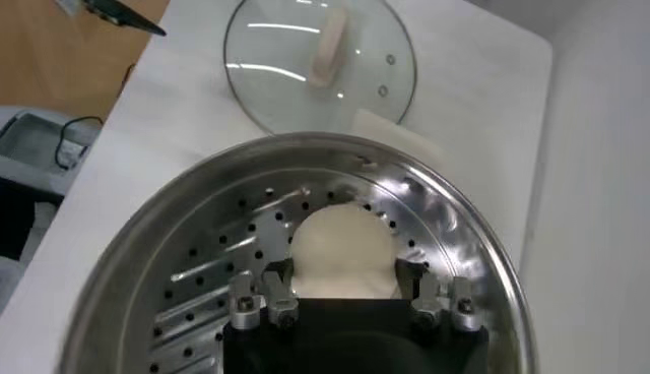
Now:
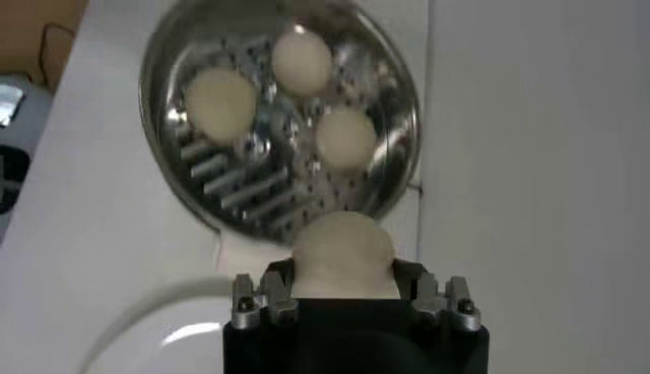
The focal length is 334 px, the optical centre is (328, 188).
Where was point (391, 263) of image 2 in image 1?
on the gripper
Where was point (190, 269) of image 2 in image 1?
out of view
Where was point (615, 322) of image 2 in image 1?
out of view
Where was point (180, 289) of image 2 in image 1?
out of view
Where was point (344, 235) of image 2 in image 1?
moved
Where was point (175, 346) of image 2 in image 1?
out of view
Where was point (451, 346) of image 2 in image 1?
on the gripper
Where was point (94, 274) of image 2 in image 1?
out of view
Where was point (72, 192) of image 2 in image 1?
[40, 355]
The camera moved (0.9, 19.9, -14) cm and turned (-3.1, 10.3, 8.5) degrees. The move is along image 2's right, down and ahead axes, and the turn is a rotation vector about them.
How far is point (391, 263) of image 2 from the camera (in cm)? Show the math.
In image 1: it moves with the camera, so can't triangulate
Estimated depth ≈ 23.2 cm
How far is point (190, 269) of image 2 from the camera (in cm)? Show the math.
In image 1: out of view, so can't triangulate
Estimated depth ≈ 46.7 cm
